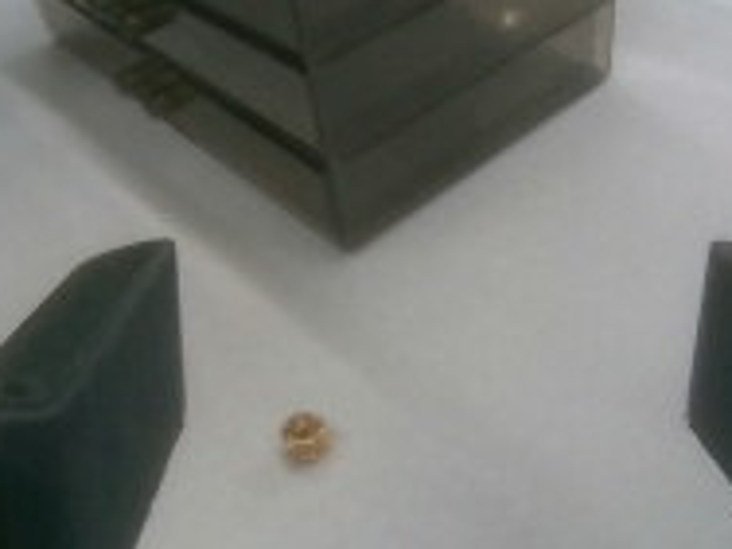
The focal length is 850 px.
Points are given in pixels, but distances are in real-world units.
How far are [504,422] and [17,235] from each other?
189mm

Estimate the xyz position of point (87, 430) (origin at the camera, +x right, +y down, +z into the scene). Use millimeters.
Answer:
(-24, 13, 73)

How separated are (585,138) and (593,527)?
149mm

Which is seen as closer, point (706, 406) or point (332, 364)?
point (706, 406)

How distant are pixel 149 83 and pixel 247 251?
0.089m

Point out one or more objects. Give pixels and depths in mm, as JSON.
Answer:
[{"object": "nut", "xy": [309, 438], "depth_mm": 222}]

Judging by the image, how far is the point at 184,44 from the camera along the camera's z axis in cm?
27.9

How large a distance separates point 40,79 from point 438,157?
20.6 cm

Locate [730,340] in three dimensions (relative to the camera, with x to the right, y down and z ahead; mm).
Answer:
(40, 7, 94)

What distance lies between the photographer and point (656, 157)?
0.288 m

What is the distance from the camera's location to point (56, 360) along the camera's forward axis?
2.90 inches

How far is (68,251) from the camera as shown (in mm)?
295

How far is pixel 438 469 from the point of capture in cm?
21.6

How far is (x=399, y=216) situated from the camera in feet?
0.918

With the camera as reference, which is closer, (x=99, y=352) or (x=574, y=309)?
(x=99, y=352)

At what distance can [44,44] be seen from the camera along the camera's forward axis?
0.405 meters

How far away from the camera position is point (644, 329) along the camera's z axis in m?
0.238

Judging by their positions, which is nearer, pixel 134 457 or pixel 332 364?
pixel 134 457
